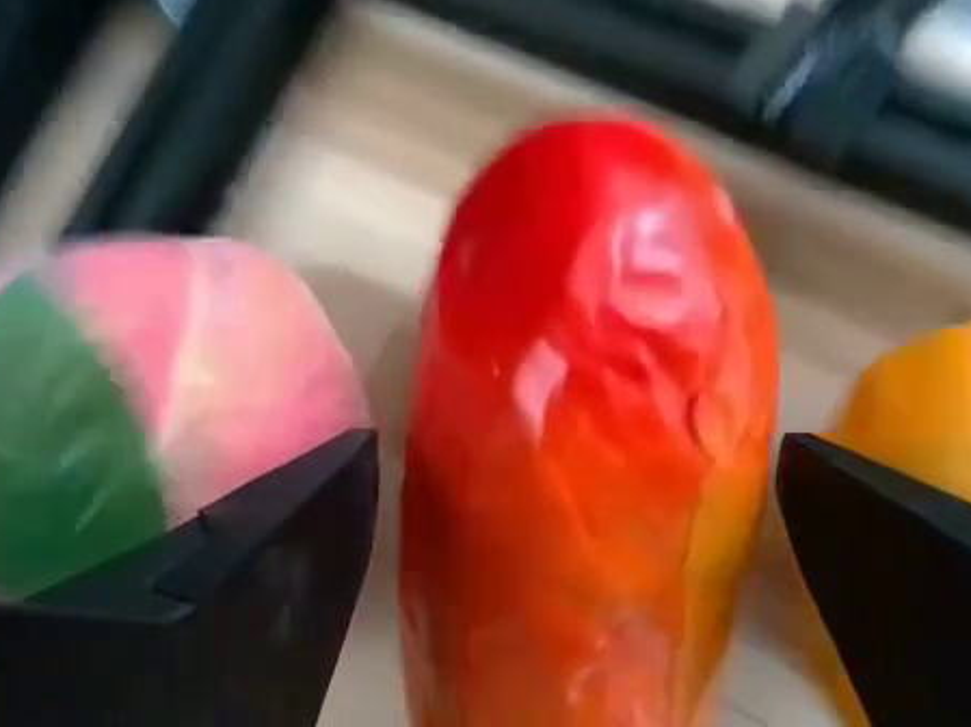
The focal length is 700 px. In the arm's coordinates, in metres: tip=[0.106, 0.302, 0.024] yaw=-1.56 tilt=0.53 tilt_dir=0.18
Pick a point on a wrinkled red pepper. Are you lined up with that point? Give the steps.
Wrinkled red pepper: pixel (595, 410)
Spot straight below the gripper: (594, 465)
Gap right in the image ≈ 0.000 m
Gap up in the image ≈ 0.008 m
Image right, in the arm's axes = (cos(yaw), sin(yaw)) = (cos(-1.56), sin(-1.56)) = (0.011, -1.000)
Image up, in the arm's axes = (-sin(yaw), cos(yaw)) = (1.000, 0.011)
Move = gap right × image right + gap up × image up = 0.000 × (0.011, -1.000) + 0.008 × (1.000, 0.011) = (0.008, 0.000) m
Goal = tip + move = (0.106, 0.302) + (0.008, 0.000) = (0.114, 0.302) m
Length of the move = √(0.008² + 0.000²) = 0.008 m
Lined up (within 0.02 m)? 0.008 < 0.02, so yes
